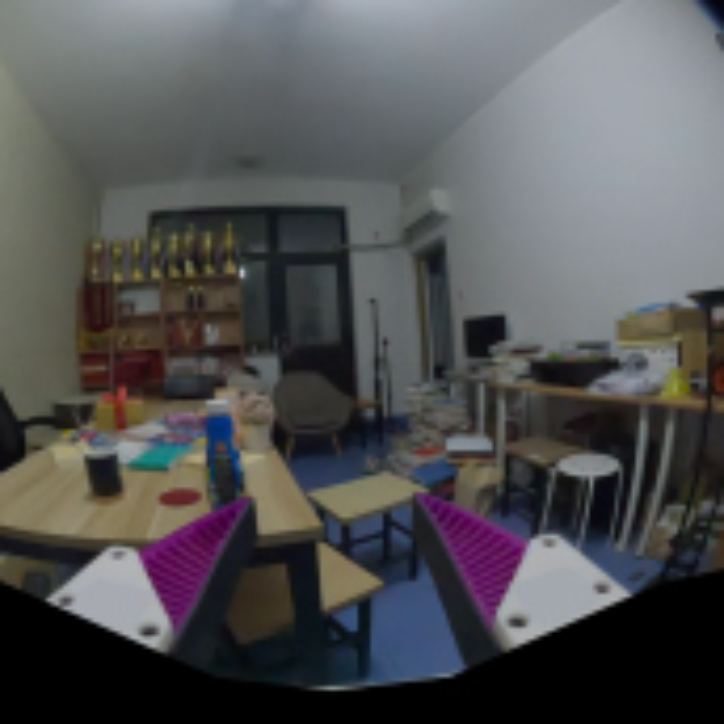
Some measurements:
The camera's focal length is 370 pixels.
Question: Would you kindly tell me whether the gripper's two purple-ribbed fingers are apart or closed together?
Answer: Apart (open)

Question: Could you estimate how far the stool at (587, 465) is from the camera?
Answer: The photo places the stool at (587, 465) at a depth of 4.7 feet.

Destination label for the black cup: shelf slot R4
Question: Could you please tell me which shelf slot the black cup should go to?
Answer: Shelf slot R4

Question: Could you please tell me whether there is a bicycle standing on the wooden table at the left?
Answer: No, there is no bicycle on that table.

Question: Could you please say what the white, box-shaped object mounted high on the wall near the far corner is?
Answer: An air conditioner

